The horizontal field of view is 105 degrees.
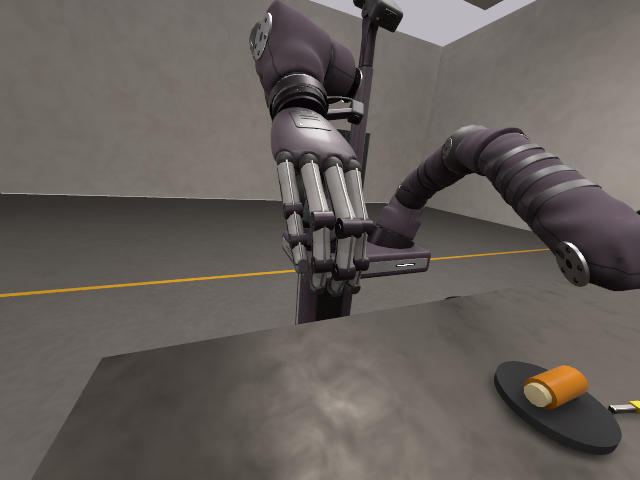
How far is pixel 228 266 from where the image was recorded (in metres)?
2.68

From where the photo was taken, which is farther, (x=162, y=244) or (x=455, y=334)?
(x=162, y=244)

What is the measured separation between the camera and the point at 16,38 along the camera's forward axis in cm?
488.5

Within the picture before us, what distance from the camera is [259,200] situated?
7.35 metres

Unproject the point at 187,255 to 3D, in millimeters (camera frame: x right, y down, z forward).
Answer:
(-1558, 182, 2882)

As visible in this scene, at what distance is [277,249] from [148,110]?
5527 millimetres

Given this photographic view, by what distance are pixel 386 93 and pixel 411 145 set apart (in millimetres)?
2010

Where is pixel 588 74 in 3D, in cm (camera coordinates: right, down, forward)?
(554.1, -341.5, 505.6)

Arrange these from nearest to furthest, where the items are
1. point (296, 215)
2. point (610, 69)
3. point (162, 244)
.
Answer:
1. point (296, 215)
2. point (162, 244)
3. point (610, 69)

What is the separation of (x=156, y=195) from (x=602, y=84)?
33.792ft

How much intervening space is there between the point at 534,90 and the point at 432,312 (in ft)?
27.04

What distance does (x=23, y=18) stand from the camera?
4.84 m

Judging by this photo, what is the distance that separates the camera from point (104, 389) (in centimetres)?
29.4

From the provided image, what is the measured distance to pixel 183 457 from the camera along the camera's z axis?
0.23m

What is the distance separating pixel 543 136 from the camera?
5.79 metres

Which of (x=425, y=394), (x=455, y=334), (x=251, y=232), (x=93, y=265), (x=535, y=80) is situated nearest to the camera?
(x=425, y=394)

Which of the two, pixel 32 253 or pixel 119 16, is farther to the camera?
pixel 119 16

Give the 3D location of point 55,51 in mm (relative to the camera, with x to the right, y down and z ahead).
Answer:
(-5533, -3943, 5125)

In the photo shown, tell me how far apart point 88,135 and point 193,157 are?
2182 millimetres

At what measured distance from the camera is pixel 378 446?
0.843ft

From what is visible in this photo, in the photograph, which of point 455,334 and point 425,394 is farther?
point 455,334

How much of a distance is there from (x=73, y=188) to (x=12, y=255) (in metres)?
4.56

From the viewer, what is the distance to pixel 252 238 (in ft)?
12.17
